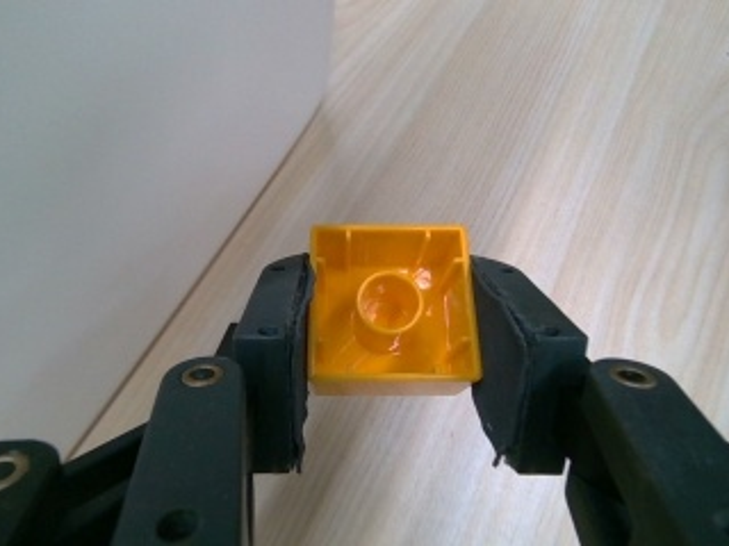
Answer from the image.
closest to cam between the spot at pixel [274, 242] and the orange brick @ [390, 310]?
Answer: The orange brick @ [390, 310], I think.
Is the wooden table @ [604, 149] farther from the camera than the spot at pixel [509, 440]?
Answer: Yep.
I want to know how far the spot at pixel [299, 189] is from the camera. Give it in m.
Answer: The depth is 0.195 m.
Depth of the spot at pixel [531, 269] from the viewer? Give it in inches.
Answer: Roughly 7.5 in from the viewpoint.
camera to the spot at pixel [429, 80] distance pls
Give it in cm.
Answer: Roughly 22.5 cm from the viewpoint.
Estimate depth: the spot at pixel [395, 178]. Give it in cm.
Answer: The spot at pixel [395, 178] sits about 20.1 cm away.
